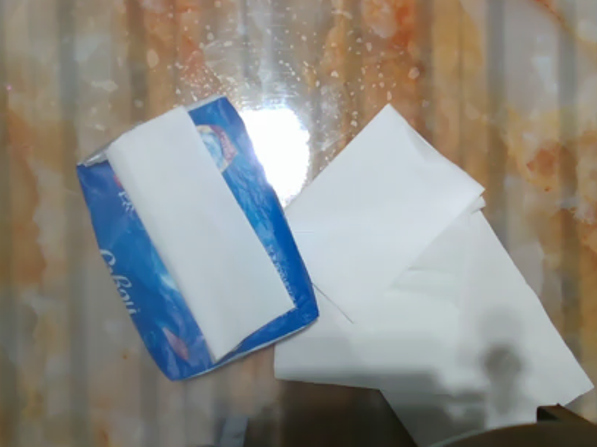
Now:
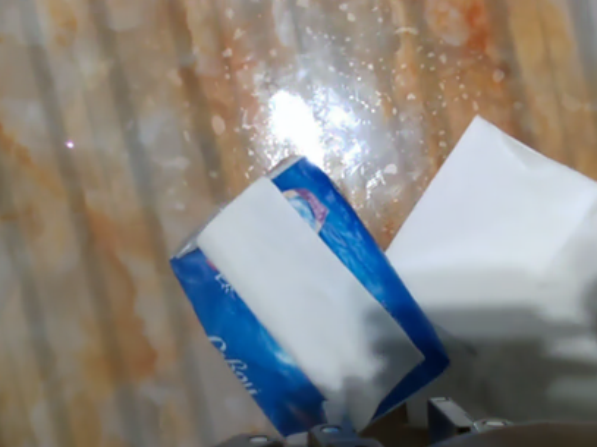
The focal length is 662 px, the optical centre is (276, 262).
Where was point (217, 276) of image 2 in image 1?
[121, 193]
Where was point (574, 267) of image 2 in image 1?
[446, 257]
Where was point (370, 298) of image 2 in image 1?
[257, 240]
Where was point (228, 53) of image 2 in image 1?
out of view
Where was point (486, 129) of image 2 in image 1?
[394, 118]
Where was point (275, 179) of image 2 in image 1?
[191, 111]
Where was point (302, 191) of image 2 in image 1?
[217, 128]
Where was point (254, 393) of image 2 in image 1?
[133, 313]
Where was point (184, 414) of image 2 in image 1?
[61, 327]
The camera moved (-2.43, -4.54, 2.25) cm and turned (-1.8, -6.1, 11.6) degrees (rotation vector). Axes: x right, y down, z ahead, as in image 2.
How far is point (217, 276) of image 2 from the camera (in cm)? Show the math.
In image 1: (121, 193)
Lens distortion: small
Corrected for the turn = (121, 193) rotated by (1.8, 6.1, -11.6) degrees = (180, 199)
Parallax in y = 199 − 276 = -77 px
Pixels from centre = 199 − 262 = -63 px
Depth = (focal length × move down − pixels from centre × move ahead) ÷ parallax = (662 × (-4.54) − (-63) × 2.25) ÷ (-77) = (-3005.48 − (-141.75)) ÷ (-77) = -2863.73 ÷ (-77) = 37.2 cm
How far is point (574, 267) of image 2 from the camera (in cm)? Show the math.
In image 1: (446, 257)
Lens distortion: small
Corrected for the turn = (446, 257) rotated by (1.8, 6.1, -11.6) degrees = (517, 193)
Parallax in y = 193 − 267 = -74 px
Pixels from centre = 193 − 262 = -69 px
Depth = (focal length × move down − pixels from centre × move ahead) ÷ parallax = (662 × (-4.54) − (-69) × 2.25) ÷ (-74) = (-3005.48 − (-155.25)) ÷ (-74) = -2850.23 ÷ (-74) = 38.5 cm
